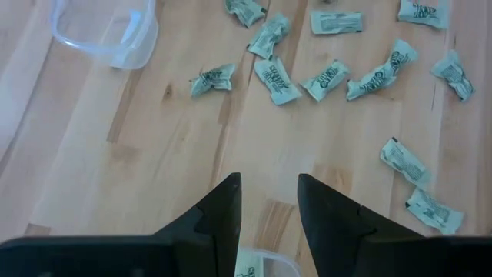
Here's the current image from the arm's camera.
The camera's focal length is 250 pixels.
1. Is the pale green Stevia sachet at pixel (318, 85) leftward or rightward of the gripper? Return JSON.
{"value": "right"}
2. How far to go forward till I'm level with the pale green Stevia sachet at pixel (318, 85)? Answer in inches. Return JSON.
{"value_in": 7.0}
